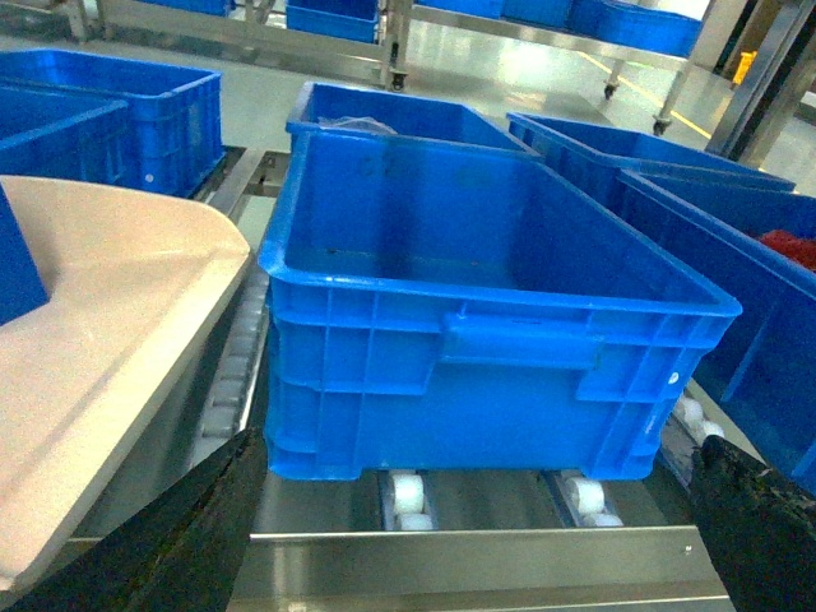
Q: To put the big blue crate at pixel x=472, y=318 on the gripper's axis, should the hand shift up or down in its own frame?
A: It's down in the gripper's frame.
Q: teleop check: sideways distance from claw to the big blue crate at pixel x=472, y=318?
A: Around 23 millimetres to the right.
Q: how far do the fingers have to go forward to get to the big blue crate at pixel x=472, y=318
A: Close to 198 millimetres.
